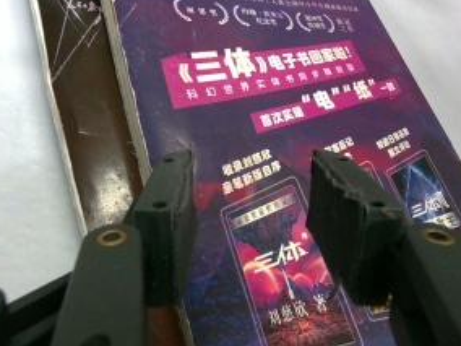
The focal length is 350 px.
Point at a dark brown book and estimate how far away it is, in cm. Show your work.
Location: (83, 121)
Opposite edges: (48, 97), (116, 81)
Apparent size = √((116 − 48)² + (97 − 81)²) = 70 px
Physical size ≈ 2.7 cm
Depth = focal length × physical size / apparent size = 350 × 2.7 / 70 = 13.5 cm
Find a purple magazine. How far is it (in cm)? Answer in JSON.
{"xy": [270, 86], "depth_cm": 17.0}
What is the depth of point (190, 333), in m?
0.111
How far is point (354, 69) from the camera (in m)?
0.203
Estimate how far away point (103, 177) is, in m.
0.126
